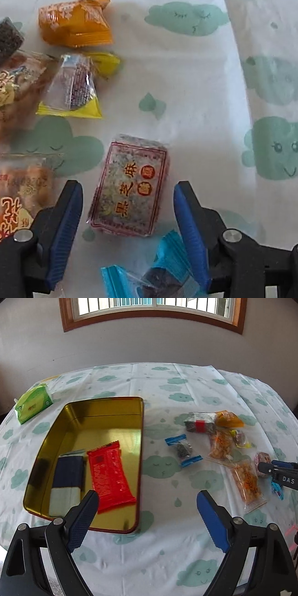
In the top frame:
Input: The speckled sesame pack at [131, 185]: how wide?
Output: About 33 millimetres across.
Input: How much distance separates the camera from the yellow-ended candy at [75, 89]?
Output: Approximately 156 millimetres.
